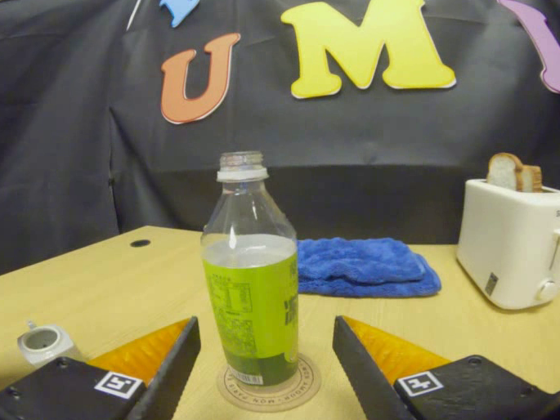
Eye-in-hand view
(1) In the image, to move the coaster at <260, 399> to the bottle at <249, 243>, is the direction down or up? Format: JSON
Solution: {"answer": "up"}
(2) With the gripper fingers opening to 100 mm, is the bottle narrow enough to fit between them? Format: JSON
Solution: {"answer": true}
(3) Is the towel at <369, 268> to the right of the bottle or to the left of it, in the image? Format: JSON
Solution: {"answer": "right"}
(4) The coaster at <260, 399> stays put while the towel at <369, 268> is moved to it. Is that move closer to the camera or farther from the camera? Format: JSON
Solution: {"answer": "closer"}
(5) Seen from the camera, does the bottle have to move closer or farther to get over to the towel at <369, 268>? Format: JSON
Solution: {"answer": "farther"}
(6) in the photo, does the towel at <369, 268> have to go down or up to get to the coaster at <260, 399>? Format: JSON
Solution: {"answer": "down"}
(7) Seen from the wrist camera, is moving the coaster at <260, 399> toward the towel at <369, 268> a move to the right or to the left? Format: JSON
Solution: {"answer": "right"}
